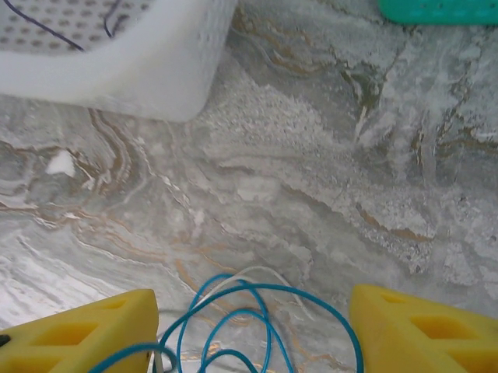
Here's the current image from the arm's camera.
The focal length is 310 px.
Operator: Reply with right or left: which side of the white basket at 149,57 is the teal basket at 410,12 on in the image?
Robot: Right
Operator: Does 2.7 centimetres of forward motion overshoot the white basket at 149,57, in terms of where the gripper's fingertips end up?
Robot: Yes
Operator: What depth direction, closer to the camera or farther from it, takes the teal basket at 410,12 to the white basket at 149,57?
Robot: Closer
